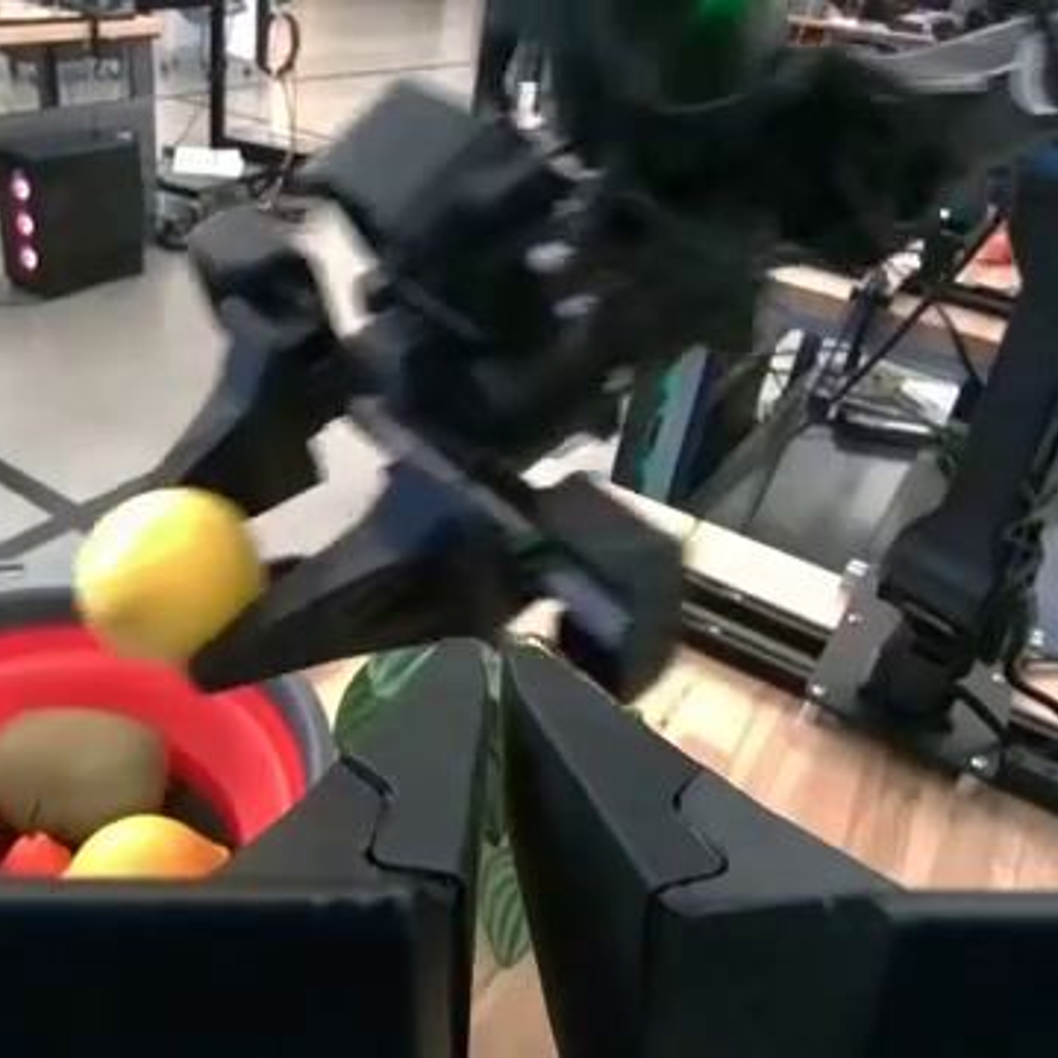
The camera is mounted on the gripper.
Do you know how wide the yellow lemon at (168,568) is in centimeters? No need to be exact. 4 cm
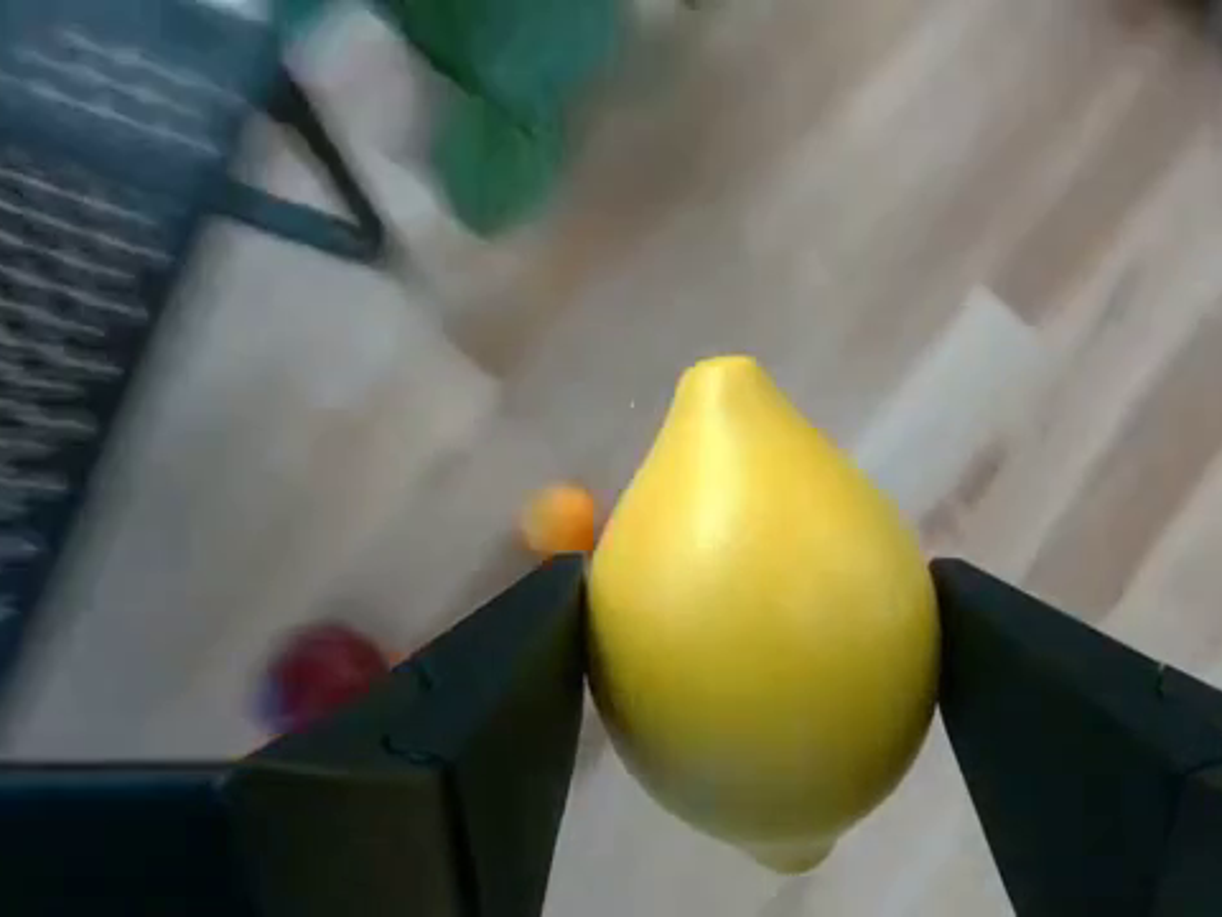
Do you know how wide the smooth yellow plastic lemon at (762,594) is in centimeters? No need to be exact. 4 cm
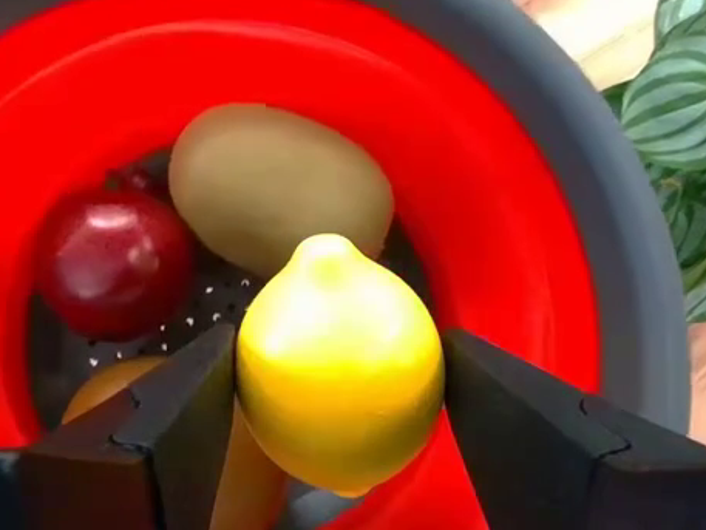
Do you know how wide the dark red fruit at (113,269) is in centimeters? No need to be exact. 4 cm
